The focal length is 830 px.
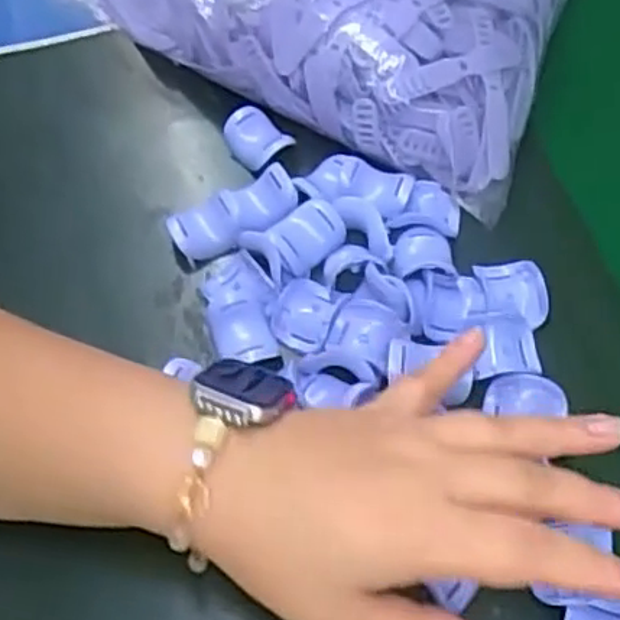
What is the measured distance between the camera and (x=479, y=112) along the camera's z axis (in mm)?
449

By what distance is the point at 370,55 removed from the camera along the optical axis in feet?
1.412

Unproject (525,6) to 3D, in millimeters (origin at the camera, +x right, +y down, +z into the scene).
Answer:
(127, -179, 478)

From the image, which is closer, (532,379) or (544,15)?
(532,379)

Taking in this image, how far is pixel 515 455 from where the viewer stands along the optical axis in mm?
324

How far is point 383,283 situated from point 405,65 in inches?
4.81

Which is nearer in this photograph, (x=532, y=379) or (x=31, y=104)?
(x=532, y=379)

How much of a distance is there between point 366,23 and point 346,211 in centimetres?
10.3

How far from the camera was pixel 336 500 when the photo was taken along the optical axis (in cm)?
29.3

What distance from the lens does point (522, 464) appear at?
321 mm

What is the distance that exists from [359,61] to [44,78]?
22.9 centimetres

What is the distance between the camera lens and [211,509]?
0.305 meters

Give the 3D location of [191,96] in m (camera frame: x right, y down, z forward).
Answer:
(-0.075, -0.135, 0.514)

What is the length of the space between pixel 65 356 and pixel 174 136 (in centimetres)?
19.1

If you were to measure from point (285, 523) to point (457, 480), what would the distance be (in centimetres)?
6.5

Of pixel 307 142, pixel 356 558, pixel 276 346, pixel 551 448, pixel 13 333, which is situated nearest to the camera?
pixel 356 558

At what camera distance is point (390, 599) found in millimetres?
315

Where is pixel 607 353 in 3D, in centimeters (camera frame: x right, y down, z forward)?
(14.2, 2.0, 40.6)

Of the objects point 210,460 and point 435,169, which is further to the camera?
point 435,169

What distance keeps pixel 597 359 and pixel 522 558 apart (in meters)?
0.142

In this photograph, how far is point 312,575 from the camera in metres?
0.291

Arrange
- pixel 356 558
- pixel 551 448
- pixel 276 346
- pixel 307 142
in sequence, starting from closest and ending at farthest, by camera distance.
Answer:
pixel 356 558 → pixel 551 448 → pixel 276 346 → pixel 307 142

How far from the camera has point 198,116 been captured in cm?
50.6
